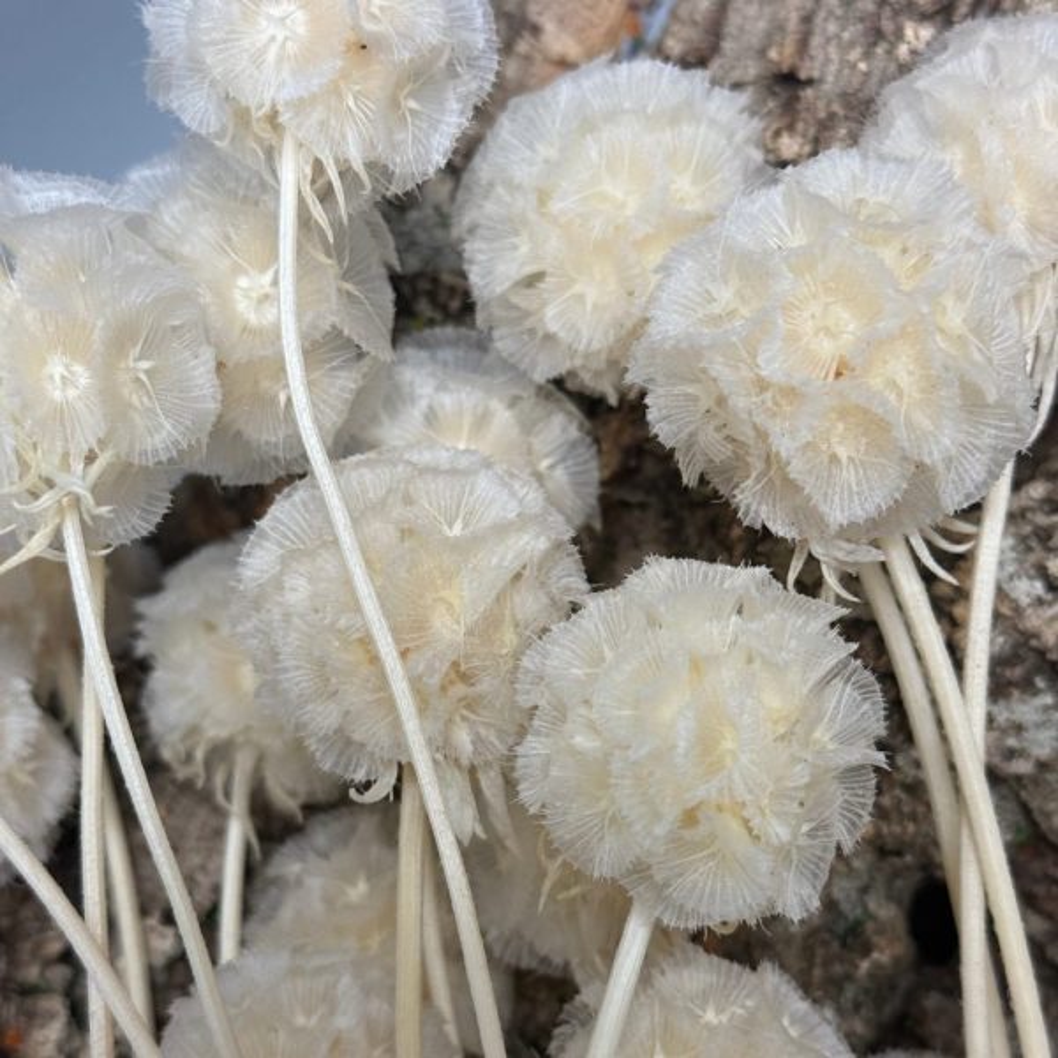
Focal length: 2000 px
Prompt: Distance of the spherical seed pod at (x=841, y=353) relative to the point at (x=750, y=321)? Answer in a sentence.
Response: Taking depth into account, the point at (x=750, y=321) and the spherical seed pod at (x=841, y=353) are 0.8 cm apart.

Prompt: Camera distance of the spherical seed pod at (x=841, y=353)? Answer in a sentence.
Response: In this image, the depth of the spherical seed pod at (x=841, y=353) is roughly 17.1 cm.

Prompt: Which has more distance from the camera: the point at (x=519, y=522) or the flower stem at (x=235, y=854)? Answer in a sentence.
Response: Of the pair the flower stem at (x=235, y=854) and the point at (x=519, y=522), the one farther out is the flower stem at (x=235, y=854).

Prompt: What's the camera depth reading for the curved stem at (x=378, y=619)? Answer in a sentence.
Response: The camera's distance to the curved stem at (x=378, y=619) comes out to 17.6 cm.

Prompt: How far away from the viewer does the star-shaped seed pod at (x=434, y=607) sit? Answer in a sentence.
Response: The camera sees the star-shaped seed pod at (x=434, y=607) at a depth of 18.1 cm.

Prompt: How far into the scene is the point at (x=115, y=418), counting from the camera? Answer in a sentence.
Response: The z-distance from the camera to the point at (x=115, y=418) is 18.2 cm.

